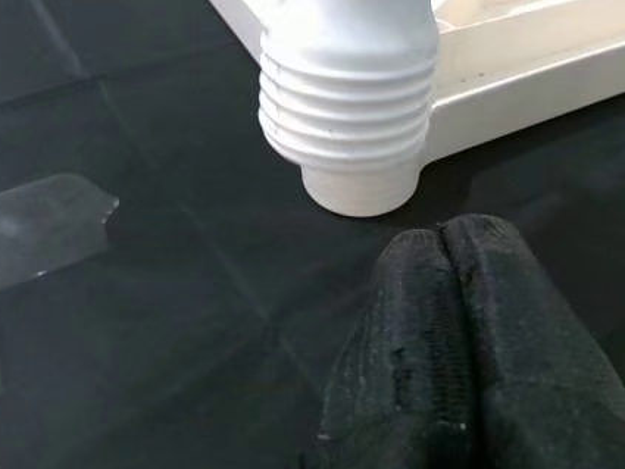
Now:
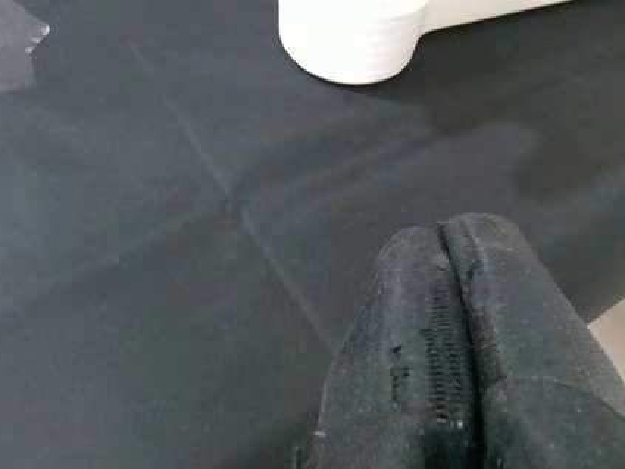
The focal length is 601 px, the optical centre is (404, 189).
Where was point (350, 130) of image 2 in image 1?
[369, 255]
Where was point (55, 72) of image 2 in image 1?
[124, 237]
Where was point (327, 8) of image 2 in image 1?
[338, 156]
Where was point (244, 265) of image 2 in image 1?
[285, 383]
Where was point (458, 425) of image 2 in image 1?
on the gripper
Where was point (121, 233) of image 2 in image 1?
[181, 365]
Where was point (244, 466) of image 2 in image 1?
out of view
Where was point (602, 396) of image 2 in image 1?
on the gripper
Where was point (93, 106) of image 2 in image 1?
[155, 261]
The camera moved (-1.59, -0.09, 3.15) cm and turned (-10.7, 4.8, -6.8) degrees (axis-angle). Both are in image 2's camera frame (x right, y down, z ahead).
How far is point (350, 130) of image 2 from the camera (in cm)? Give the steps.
Match in image 1: (369, 255)
Lens distortion: small
With the camera's turn undone = (369, 255) rotated by (10.7, -4.8, 6.8) degrees = (317, 135)
Disparity in x = 317 - 350 = -33 px
Pixels from centre = 317 - 404 = -87 px
Depth = (focal length * move right - pixels from centre * move ahead) / disparity = (601 * (-1.59) - (-87) * 3.15) / (-33) = (-955.59 - (-274.05)) / (-33) = -681.54 / (-33) = 20.7 cm
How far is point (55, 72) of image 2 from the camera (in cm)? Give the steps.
Match in image 1: (124, 237)
Lens distortion: small
With the camera's turn undone = (124, 237) rotated by (10.7, -4.8, 6.8) degrees = (60, 86)
Disparity in y = 86 - 72 = 14 px
Pixels from centre = 86 - 189 = -103 px
Depth = (focal length * move down - pixels from centre * move ahead) / disparity = (601 * (-0.09) - (-103) * 3.15) / 14 = (-54.09 - (-324.45)) / 14 = 270.36 / 14 = 19.3 cm
